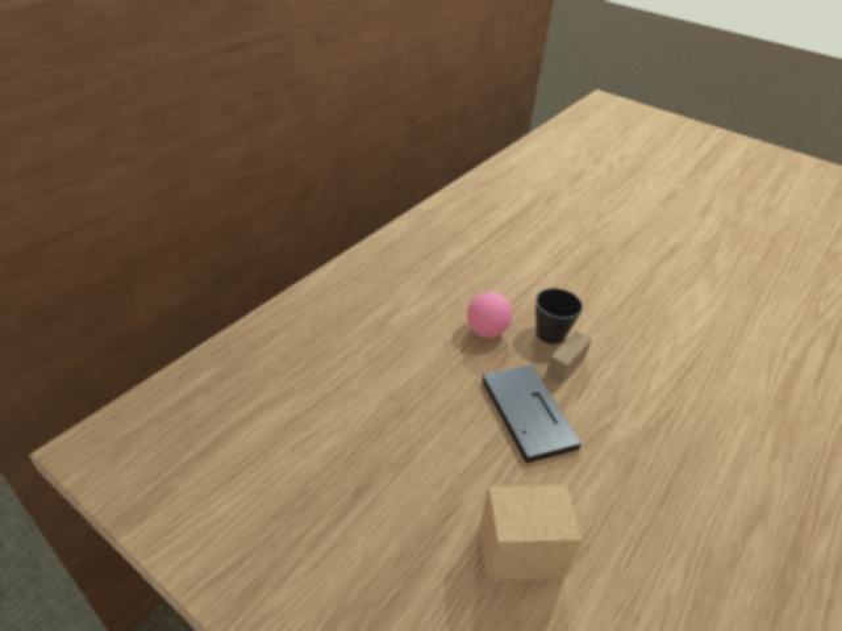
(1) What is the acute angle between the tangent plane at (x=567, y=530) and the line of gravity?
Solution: 90 degrees.
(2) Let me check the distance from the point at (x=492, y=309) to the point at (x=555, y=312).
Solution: 10.1 centimetres.
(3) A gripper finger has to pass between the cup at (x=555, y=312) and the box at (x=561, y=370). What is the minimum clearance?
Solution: 0.8 centimetres.
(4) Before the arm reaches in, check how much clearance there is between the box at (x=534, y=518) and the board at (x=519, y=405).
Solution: 6.9 centimetres.
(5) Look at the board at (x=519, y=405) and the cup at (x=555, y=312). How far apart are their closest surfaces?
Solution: 5.3 centimetres.
